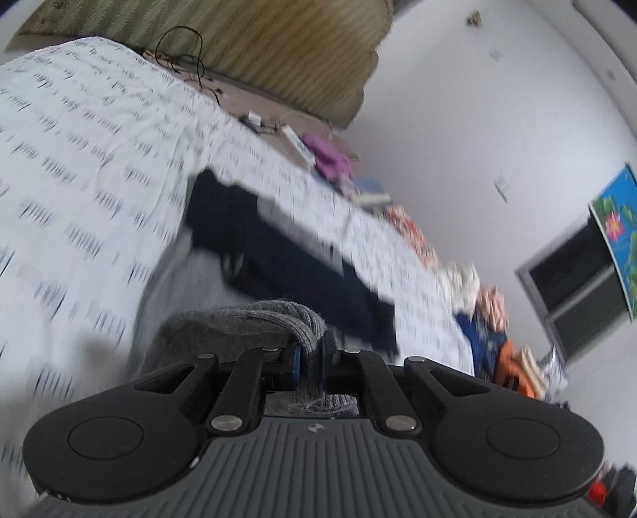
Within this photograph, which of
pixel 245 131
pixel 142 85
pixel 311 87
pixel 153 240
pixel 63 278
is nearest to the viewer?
pixel 63 278

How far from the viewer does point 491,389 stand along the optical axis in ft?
0.22

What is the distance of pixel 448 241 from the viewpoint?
2055 mm

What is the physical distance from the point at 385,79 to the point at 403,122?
0.38 metres

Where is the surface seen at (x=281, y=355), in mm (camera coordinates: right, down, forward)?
(-12, 33, 107)

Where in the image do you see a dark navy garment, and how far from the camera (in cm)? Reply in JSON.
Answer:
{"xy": [287, 255], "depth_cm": 43.8}

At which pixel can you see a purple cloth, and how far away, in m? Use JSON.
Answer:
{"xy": [327, 155], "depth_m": 1.025}

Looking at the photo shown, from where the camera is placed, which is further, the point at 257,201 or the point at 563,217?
the point at 563,217

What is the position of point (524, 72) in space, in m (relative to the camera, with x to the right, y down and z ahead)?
(1.612, -1.489, 1.460)

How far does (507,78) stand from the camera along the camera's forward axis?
5.058ft

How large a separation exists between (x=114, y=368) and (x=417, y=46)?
7.933 ft

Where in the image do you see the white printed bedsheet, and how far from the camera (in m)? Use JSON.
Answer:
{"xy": [80, 159], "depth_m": 0.246}

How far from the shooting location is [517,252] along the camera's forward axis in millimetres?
1867

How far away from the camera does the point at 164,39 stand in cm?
58.5

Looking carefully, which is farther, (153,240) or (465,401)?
(153,240)

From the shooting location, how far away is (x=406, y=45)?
1.62 meters

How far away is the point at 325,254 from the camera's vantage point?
0.55 meters

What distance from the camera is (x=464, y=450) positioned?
4.7 centimetres

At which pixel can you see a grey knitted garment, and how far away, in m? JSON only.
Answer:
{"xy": [247, 323], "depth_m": 0.149}

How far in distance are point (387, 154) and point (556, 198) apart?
1391mm

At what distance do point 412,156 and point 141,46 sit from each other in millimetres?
1907

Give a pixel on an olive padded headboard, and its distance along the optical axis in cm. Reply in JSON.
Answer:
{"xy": [279, 52], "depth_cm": 95.9}
